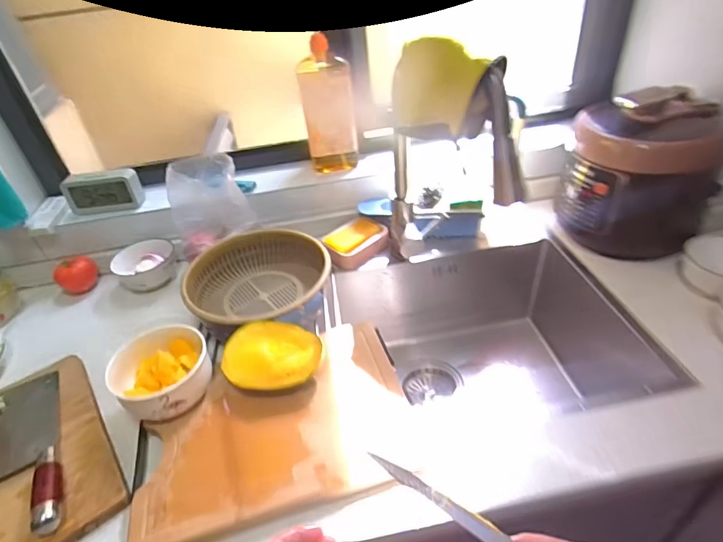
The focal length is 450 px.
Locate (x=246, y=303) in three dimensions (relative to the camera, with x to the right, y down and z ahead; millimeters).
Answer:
(-195, 55, 756)

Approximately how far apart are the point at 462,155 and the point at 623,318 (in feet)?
1.268

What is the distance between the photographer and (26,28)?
1606 millimetres

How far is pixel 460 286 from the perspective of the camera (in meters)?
0.947

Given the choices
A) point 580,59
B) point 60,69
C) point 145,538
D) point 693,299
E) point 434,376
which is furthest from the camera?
point 60,69

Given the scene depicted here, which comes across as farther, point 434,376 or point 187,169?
point 434,376

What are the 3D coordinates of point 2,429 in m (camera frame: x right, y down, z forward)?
(-0.491, 0.216, 0.609)

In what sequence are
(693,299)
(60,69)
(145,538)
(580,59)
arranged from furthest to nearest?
(60,69) → (580,59) → (693,299) → (145,538)

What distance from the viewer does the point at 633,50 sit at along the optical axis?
3.159 feet

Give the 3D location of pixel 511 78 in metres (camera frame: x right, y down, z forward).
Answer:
(0.403, -0.515, 1.196)

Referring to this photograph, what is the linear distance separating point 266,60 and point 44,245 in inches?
55.77

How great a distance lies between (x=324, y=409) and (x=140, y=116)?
190.5 cm

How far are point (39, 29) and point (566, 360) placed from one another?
2027 millimetres

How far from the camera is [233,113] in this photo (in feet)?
6.867

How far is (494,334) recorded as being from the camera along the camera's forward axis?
0.952m

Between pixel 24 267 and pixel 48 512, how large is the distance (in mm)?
573

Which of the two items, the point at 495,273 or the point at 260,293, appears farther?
the point at 495,273

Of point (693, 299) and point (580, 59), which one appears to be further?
point (580, 59)

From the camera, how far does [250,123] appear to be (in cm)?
211.9

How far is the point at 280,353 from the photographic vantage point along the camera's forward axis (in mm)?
596

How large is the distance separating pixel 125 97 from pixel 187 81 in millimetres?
265

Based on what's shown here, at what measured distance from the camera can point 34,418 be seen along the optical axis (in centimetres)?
62.5

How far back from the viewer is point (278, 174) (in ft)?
3.040
